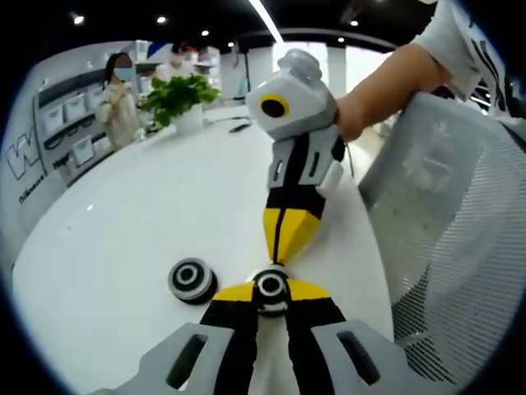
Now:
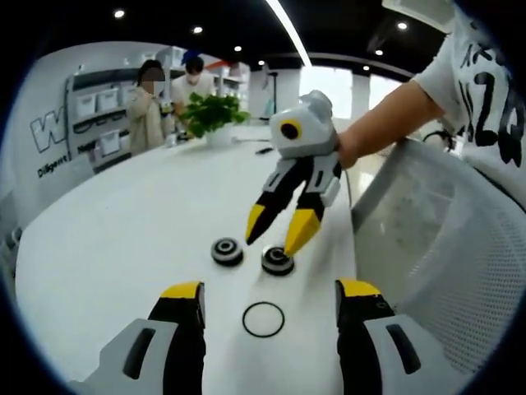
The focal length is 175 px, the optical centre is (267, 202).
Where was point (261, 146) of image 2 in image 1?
[236, 124]
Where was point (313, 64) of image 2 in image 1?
[285, 40]
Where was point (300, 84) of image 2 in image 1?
[273, 62]
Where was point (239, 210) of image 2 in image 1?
[209, 207]
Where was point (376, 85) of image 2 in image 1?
[352, 57]
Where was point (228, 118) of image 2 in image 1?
[195, 99]
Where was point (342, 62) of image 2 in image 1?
[315, 35]
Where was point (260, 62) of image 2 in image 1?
[230, 44]
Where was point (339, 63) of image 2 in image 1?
[312, 37]
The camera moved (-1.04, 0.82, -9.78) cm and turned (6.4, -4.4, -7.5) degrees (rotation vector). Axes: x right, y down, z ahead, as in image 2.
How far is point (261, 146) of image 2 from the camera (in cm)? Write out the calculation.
Same point in image 1: (236, 124)
Lens distortion: too large to triangulate
Depth ≈ 85.4 cm
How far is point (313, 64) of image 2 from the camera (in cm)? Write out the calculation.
Same point in image 1: (285, 40)
Lens distortion: too large to triangulate
Depth ≈ 366.0 cm
